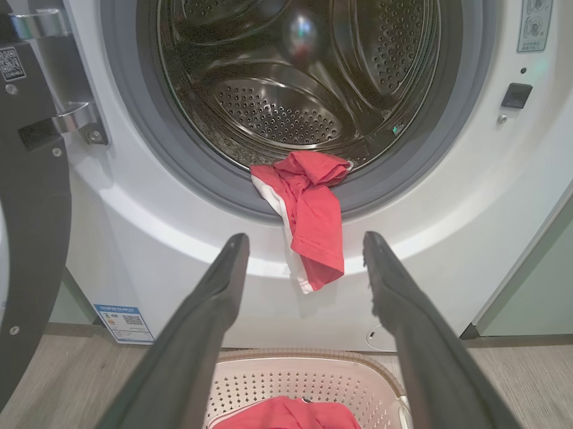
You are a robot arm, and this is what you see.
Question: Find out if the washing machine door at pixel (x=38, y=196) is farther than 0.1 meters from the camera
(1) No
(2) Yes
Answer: 2

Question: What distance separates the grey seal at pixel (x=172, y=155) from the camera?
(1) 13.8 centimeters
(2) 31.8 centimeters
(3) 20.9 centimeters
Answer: 2

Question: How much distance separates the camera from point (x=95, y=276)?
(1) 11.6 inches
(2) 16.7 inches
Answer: 2

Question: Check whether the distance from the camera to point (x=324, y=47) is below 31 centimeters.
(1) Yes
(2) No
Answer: 2

